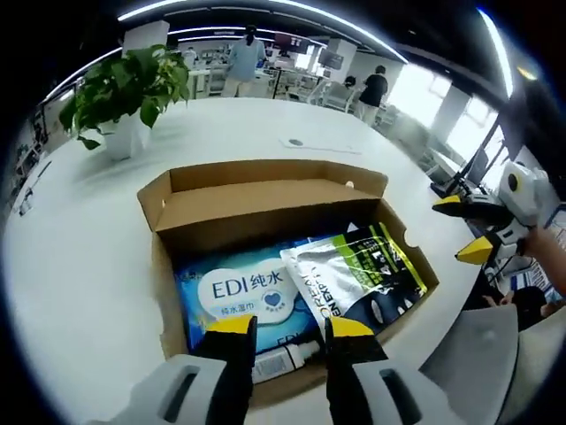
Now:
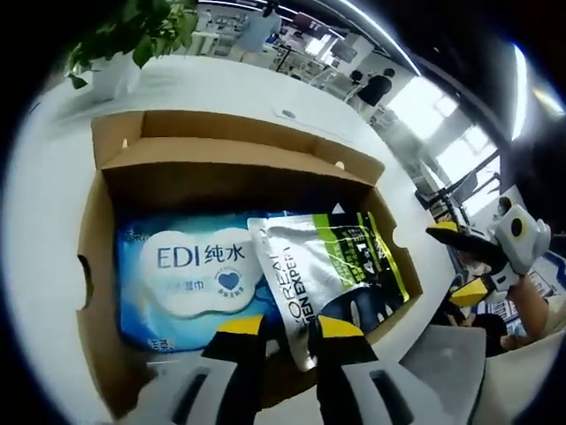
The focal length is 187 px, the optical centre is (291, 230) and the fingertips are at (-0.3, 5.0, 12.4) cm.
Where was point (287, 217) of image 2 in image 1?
[311, 243]
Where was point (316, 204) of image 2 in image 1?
[333, 226]
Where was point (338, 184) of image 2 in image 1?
[348, 206]
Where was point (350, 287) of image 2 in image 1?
[369, 290]
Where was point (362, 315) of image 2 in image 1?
[383, 311]
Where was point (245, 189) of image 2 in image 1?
[273, 225]
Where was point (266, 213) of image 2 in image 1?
[294, 243]
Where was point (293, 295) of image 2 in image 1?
[323, 303]
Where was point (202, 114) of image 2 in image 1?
[221, 164]
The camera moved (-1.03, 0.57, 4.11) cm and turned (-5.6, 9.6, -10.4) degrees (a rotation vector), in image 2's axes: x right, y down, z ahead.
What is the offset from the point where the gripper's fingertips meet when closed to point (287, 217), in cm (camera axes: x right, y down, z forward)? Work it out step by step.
Match in image 1: (311, 243)
Lens distortion: small
Corrected for the turn = (311, 243) rotated by (5.6, -9.6, 10.4) degrees = (279, 225)
Shift in x = 279 - 287 = -8 px, too small to triangulate
Depth ≈ 16.0 cm
Right of the camera = (x - centre x) × depth / focal length = (287 - 291) × 16.0 / 187 = -0.3 cm
Down from the camera = (y - centre y) × depth / focal length = (217 - 230) × 16.0 / 187 = -1.1 cm
From the fingertips = (right, down, depth) - fingertips = (-0.3, -1.1, 16.0) - (-0.3, 5.0, 12.4) = (0.0, -6.1, 3.6) cm
Between the fingers? no
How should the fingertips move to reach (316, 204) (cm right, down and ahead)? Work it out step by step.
Match in image 1: (333, 226)
Lens distortion: too large to triangulate
Depth ≈ 21.1 cm
Right of the camera = (x - centre x) × depth / focal length = (316 - 291) × 21.1 / 187 = 2.8 cm
Down from the camera = (y - centre y) × depth / focal length = (204 - 230) × 21.1 / 187 = -2.9 cm
From the fingertips = (right, down, depth) - fingertips = (2.8, -2.9, 21.1) - (-0.3, 5.0, 12.4) = (3.1, -7.9, 8.7) cm
Between the fingers? no
